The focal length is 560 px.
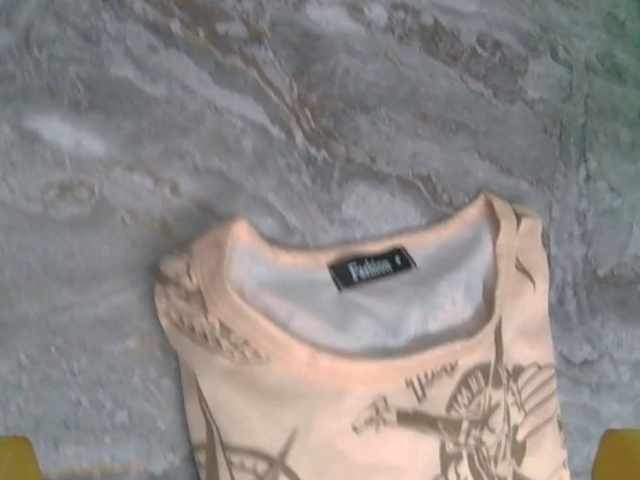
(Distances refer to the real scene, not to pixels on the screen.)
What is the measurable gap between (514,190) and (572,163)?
67 mm

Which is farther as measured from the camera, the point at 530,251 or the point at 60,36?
the point at 530,251

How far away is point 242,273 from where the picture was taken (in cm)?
23.4

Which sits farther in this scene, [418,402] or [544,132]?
[544,132]

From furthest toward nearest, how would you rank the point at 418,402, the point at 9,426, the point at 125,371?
1. the point at 418,402
2. the point at 125,371
3. the point at 9,426

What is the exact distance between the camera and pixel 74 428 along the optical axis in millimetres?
213

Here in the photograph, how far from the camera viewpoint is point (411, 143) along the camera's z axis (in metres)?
0.32

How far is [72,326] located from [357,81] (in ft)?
0.63

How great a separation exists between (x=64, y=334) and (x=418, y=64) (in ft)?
0.80

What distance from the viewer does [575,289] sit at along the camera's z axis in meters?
0.38

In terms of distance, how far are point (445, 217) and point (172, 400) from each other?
18.5cm

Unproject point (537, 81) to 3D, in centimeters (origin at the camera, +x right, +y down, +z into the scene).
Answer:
(15.0, -11.0, 39.0)

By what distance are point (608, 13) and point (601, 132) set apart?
10.3 centimetres

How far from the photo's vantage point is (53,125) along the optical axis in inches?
8.81

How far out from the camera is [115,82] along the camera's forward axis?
9.42 inches

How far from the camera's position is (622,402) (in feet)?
1.30

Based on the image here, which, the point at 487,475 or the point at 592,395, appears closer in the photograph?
the point at 487,475

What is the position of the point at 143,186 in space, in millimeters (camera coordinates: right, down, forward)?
(-77, -23, 240)

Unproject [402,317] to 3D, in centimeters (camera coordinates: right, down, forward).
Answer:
(4.1, 3.8, 27.3)

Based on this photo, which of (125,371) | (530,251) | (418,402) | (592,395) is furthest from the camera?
(592,395)

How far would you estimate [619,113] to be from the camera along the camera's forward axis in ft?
1.44

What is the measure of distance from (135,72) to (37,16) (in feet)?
0.14

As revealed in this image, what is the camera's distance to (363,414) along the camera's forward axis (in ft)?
0.82
